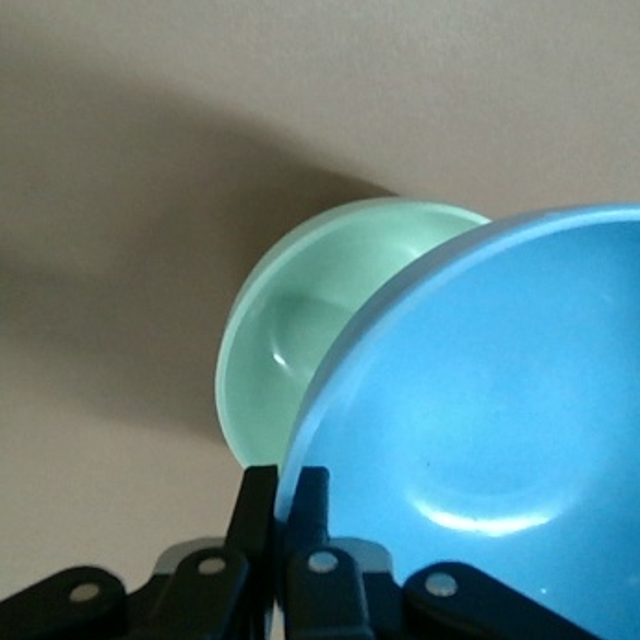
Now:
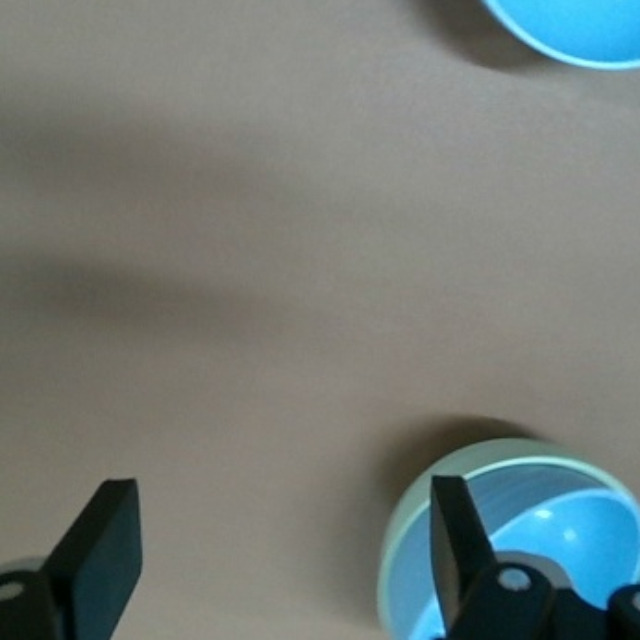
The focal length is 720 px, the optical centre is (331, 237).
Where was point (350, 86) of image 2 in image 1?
out of view
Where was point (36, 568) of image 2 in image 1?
on the gripper
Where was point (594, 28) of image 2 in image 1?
out of view
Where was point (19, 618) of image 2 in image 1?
on the gripper
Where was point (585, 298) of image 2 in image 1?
[515, 55]
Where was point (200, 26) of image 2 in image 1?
out of view
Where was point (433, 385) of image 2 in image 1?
[312, 133]
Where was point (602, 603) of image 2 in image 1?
on the gripper
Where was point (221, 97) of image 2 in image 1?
out of view
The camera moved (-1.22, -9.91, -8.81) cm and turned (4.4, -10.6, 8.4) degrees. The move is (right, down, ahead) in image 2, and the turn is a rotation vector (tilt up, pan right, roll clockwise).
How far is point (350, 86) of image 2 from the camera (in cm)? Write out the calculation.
In image 1: out of view, so can't triangulate
Depth by eye: about 33.1 cm
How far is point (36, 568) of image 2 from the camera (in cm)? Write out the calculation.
In image 1: it moves with the camera, so can't triangulate
Depth by eye: about 11.9 cm
